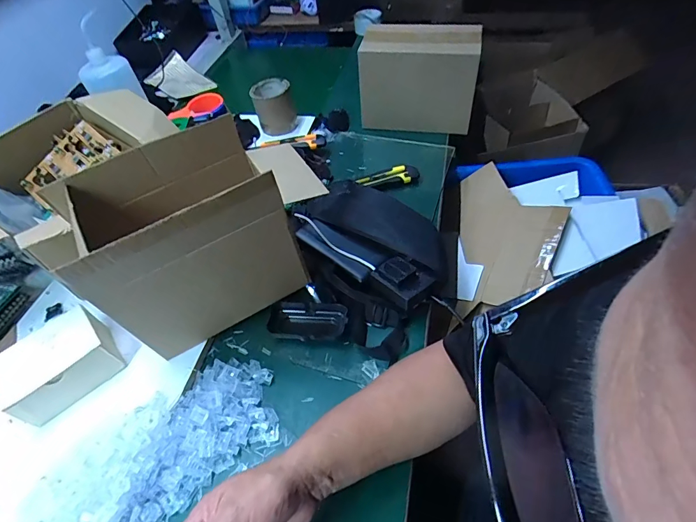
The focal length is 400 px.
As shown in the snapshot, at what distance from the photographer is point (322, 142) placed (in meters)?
0.818

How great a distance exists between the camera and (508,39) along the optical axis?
1.848 m

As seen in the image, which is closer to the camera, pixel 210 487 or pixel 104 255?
pixel 104 255

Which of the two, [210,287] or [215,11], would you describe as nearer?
[210,287]

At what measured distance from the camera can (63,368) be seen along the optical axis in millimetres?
494

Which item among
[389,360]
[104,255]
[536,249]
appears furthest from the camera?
[536,249]

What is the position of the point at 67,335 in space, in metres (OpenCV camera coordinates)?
(-0.389, 0.104, 0.557)

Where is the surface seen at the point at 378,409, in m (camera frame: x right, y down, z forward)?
(0.032, 0.153, 0.414)

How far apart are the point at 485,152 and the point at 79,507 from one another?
109.4 centimetres

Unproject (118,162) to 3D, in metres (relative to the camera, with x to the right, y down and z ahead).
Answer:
(-0.258, -0.111, 0.451)

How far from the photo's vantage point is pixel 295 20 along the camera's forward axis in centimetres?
134.2

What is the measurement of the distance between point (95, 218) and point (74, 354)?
0.181 metres

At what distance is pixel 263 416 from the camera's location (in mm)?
493

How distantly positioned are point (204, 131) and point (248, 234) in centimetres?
13.5

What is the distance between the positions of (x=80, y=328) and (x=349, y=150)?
0.576 metres

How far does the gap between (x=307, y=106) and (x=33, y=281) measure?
0.904 metres

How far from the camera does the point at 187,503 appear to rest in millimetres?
441

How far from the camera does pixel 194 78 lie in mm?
1128

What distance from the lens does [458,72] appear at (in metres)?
0.814

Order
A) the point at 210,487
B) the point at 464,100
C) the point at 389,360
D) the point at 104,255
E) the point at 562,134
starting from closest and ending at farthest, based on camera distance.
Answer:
the point at 104,255 < the point at 210,487 < the point at 389,360 < the point at 464,100 < the point at 562,134

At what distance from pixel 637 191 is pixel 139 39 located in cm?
147.6

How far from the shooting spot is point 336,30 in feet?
4.154

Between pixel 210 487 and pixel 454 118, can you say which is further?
pixel 454 118
